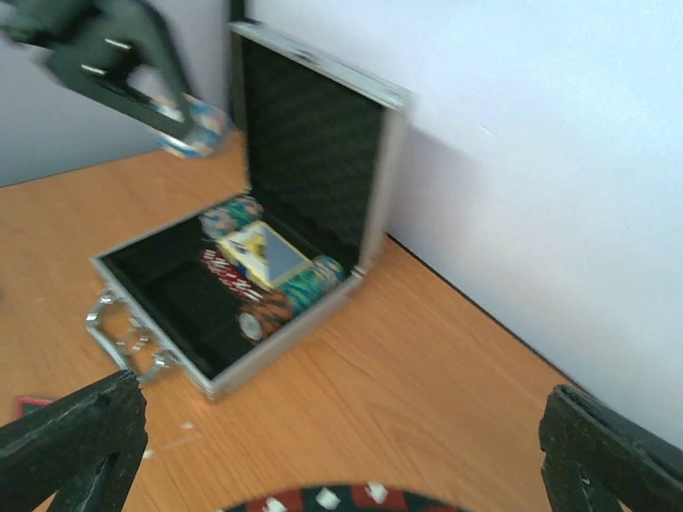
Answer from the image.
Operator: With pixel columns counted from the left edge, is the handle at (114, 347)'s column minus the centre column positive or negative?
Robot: negative
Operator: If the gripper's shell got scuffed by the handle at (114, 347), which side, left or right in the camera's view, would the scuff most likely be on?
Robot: left
